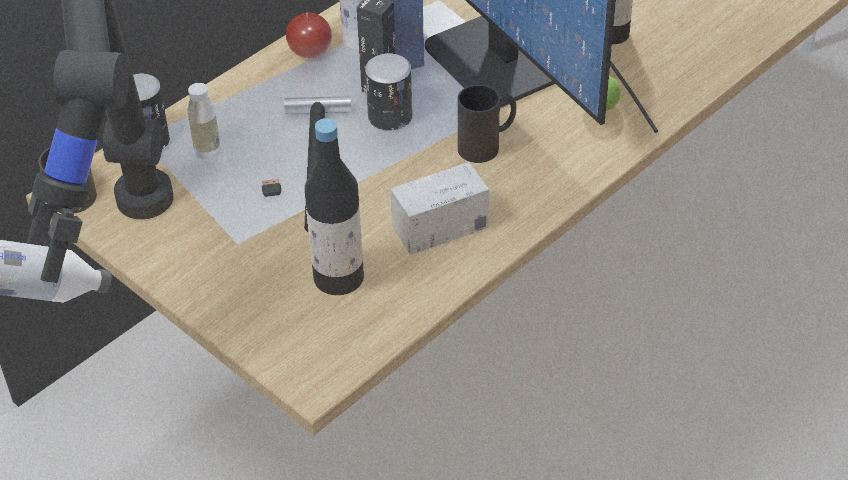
[request] Work out how far the box located at (440, 208) is from the camera's viewpoint. [m] Round it. Just the number.
[reply] 2.3
[request] How far is the bottle located at (333, 217) away from the can located at (389, 92)? [m] Round it. Just the number.
[reply] 0.4
[request] From this vantage point, how far off is the surface at (449, 226)? [m] Round it. Just the number.
[reply] 2.3
